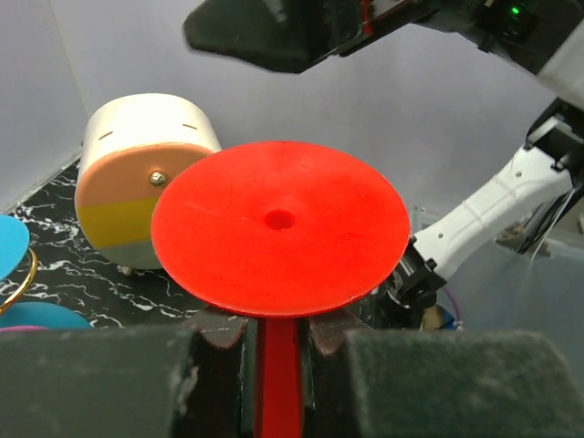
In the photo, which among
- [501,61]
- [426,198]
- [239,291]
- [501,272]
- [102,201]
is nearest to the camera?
[239,291]

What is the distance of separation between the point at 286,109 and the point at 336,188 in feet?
2.059

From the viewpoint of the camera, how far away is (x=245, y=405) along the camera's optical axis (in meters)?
0.073

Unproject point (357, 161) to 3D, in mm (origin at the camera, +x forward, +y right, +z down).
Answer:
(124, 25, -21)

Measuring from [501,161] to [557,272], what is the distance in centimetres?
25.1

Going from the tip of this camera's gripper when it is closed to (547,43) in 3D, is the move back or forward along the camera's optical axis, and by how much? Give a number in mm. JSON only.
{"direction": "forward", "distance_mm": 94}

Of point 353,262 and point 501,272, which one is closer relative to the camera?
point 353,262

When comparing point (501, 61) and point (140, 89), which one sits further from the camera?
point (140, 89)

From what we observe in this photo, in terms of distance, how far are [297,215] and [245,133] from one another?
2.283 feet

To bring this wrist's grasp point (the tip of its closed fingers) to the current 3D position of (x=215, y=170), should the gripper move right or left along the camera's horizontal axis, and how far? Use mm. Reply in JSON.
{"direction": "left", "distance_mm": 21}

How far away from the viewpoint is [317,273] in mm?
92

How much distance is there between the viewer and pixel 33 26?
69.0 centimetres

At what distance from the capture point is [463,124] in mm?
644

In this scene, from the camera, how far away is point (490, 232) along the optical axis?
45.9 cm

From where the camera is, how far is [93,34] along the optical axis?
723 millimetres

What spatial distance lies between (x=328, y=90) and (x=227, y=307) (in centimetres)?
63.7

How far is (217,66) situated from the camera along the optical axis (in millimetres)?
684

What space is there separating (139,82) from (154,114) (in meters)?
0.318

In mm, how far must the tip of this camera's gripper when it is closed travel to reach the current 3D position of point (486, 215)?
398

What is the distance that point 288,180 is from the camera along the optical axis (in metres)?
0.118

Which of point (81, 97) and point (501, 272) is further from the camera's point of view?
point (81, 97)

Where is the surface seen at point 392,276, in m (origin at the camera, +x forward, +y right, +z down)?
(0.523, 0.157, 0.081)

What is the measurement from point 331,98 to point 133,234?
16.69 inches

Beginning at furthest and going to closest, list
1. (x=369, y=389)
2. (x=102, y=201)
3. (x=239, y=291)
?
(x=102, y=201)
(x=239, y=291)
(x=369, y=389)

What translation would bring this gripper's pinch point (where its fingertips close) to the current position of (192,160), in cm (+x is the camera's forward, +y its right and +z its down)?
(33.6, -12.4, -10.2)

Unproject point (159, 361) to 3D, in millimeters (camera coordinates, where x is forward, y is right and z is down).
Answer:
(35, -12, 14)

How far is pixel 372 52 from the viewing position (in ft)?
1.959
